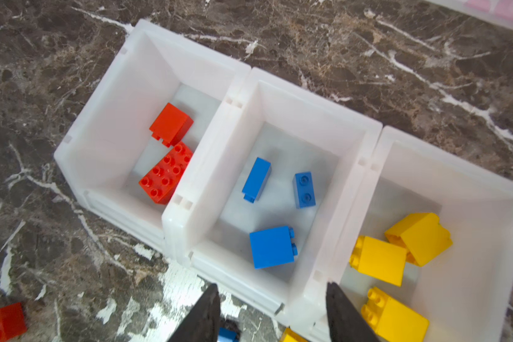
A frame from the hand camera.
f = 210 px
If the blue lego @ (274,251) started tipping sideways toward the small yellow lego @ (398,324), which side of the blue lego @ (274,251), right or left as the camera sees it, would need a brace?
[1] right
[2] left
1

To help a person at the camera spot the blue lego @ (274,251), should I tell them it's right or left of the yellow brick @ (377,259)?
[1] left
[2] right
1

Pulling the yellow brick @ (377,259) toward the side edge of the photo it's farthest from: left or right?
[1] left
[2] right
1

With sorted(objs, key=lambda o: o.x), would the small yellow lego @ (398,324) appear before or after a detection at the image's centre column?
[1] before
[2] after
2

